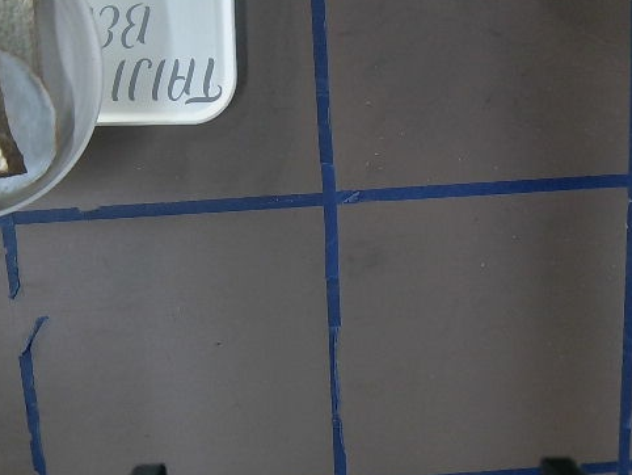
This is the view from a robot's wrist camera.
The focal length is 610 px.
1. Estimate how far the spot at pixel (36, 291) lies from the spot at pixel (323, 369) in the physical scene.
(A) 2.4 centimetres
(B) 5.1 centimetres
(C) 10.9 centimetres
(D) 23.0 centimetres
D
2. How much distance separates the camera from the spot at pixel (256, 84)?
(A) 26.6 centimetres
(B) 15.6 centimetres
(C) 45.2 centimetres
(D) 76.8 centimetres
C
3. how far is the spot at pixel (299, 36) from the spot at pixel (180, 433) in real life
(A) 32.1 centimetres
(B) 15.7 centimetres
A
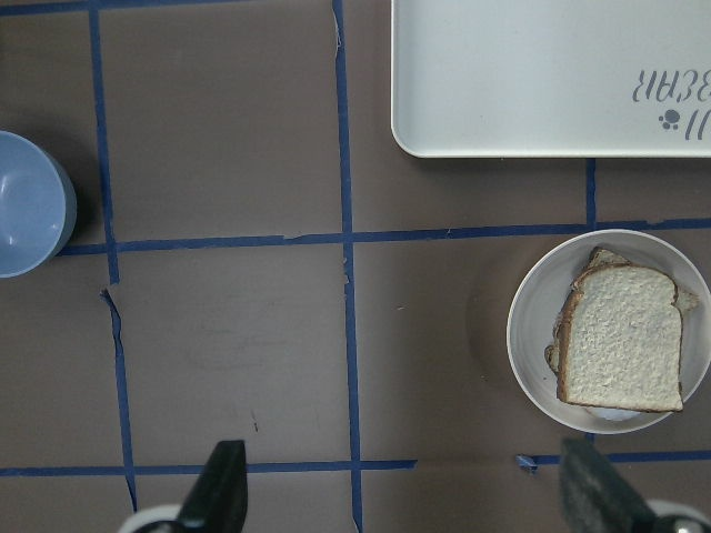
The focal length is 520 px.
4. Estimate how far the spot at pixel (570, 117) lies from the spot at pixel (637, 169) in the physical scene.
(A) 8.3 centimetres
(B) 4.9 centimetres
A
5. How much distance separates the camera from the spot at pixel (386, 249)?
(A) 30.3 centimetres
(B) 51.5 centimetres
B
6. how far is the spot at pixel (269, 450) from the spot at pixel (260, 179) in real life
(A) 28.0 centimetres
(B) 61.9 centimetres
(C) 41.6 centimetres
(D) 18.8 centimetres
A
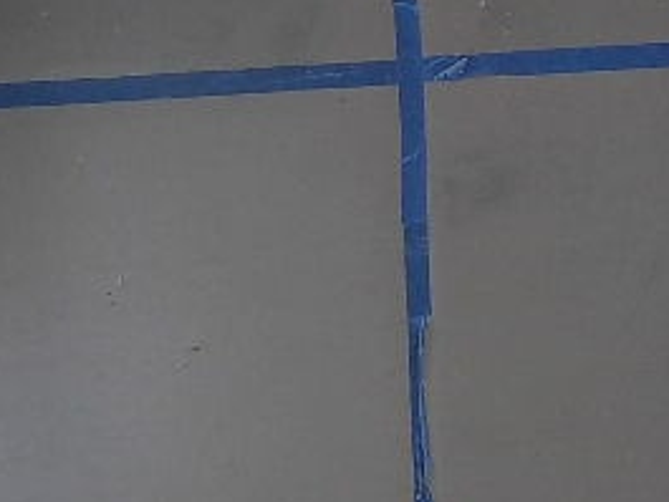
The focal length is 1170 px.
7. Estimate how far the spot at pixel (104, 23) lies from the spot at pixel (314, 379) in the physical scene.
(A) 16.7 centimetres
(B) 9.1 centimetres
A
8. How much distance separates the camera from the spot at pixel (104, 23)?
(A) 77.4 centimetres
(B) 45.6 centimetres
B
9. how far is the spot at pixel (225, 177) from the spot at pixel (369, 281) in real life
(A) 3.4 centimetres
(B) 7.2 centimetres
B
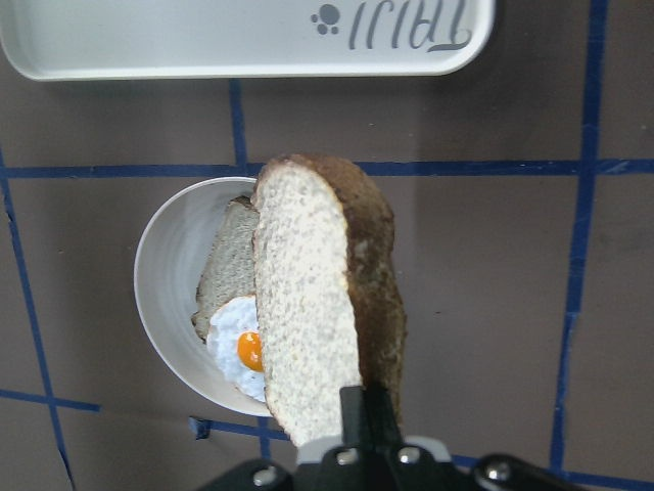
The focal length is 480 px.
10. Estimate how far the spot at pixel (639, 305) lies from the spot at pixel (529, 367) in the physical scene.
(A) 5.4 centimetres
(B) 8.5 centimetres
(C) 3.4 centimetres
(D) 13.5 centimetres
B
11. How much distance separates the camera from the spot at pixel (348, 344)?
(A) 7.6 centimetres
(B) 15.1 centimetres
B
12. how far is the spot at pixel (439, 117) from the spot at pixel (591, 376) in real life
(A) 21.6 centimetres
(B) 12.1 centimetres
A
